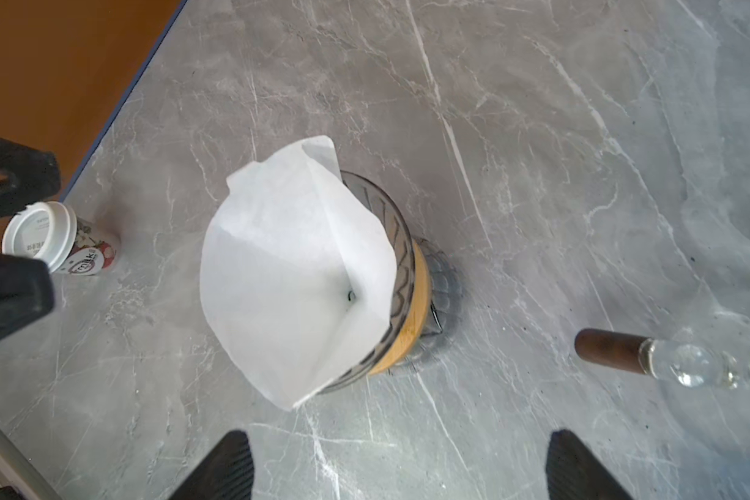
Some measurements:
Sliding the brown handle over to the dripper would move it in the image in this vertical direction: up.
To avoid the white paper coffee filter, the gripper should sidestep right.
In this picture, the white paper coffee filter is positioned, with respect to the dripper, to the left.
For the brown handle to get to the dripper, it must be dragged across the image to the left.
